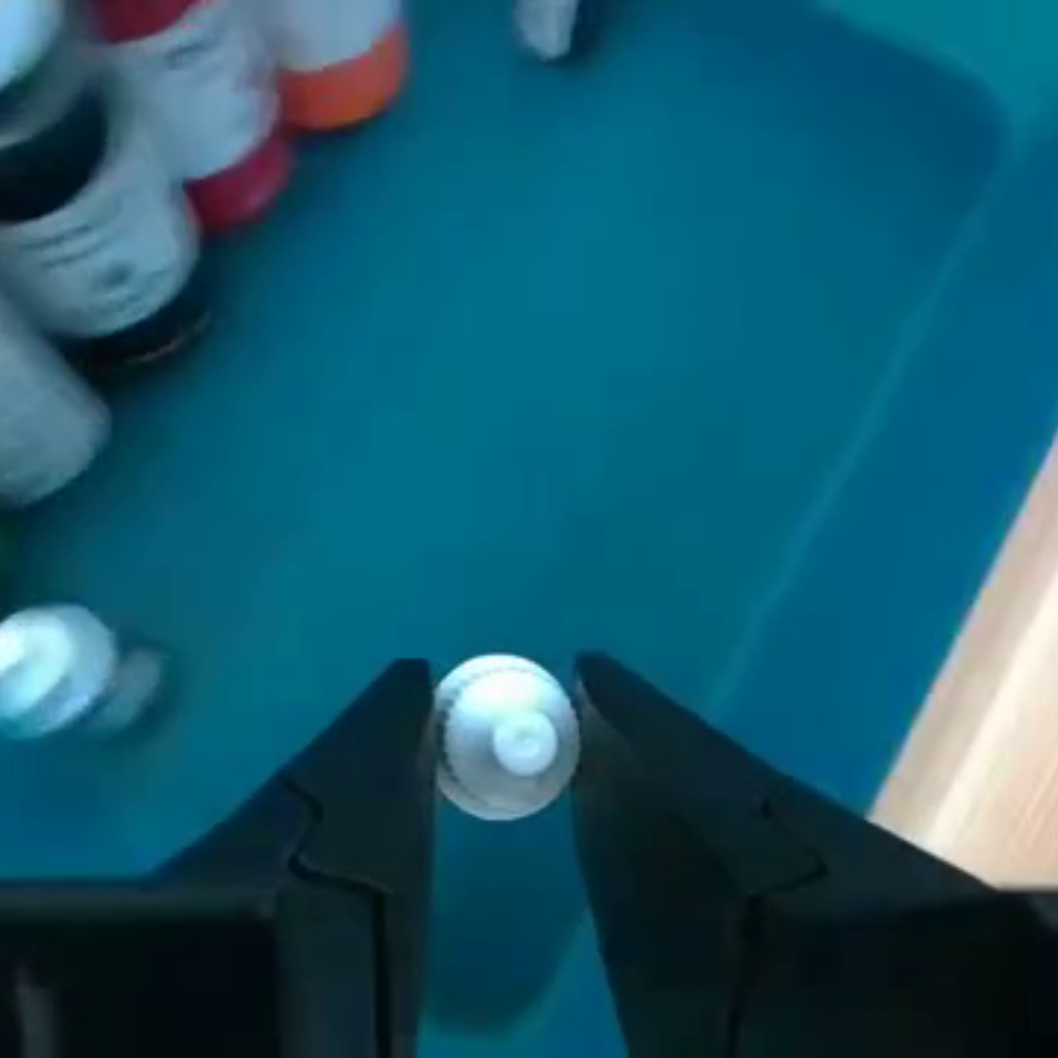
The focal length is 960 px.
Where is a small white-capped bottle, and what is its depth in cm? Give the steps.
Position in the image: (506, 709)
Opposite edges: (506, 656), (506, 818)
Size in pixels = 818 - 656 = 162 px
Actual size: about 1.7 cm
Distance = focal length * actual size / size in pixels = 960 * 1.7 / 162 = 10.1 cm
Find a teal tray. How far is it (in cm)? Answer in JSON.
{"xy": [615, 398], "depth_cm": 19.9}
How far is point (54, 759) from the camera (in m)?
0.18
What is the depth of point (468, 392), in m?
0.20
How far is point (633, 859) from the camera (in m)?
0.08
